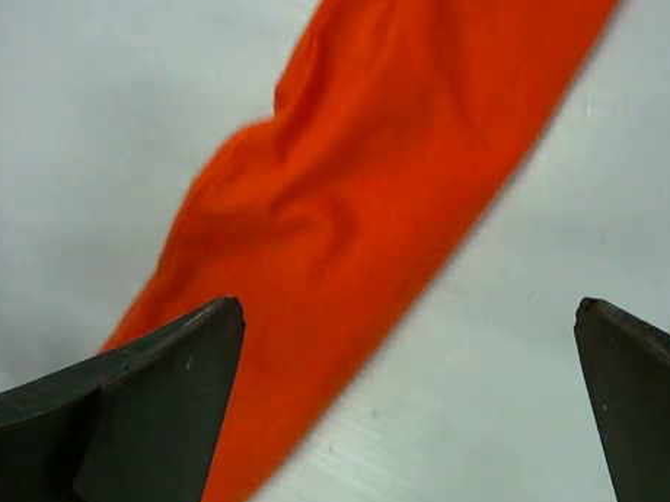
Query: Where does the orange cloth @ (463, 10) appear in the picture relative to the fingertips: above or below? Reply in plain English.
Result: In the picture, the orange cloth @ (463, 10) is above the fingertips.
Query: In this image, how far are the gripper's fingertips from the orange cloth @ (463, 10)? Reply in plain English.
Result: Close to 15.9 centimeters.
